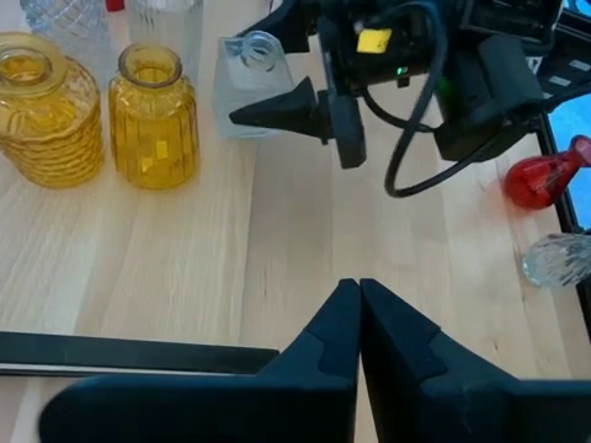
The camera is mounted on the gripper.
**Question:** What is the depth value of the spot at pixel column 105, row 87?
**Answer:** Approx. 35.1 centimeters

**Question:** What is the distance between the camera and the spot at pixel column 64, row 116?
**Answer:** Approx. 24.7 centimeters

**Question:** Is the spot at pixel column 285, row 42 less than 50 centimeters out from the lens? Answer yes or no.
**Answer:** Yes

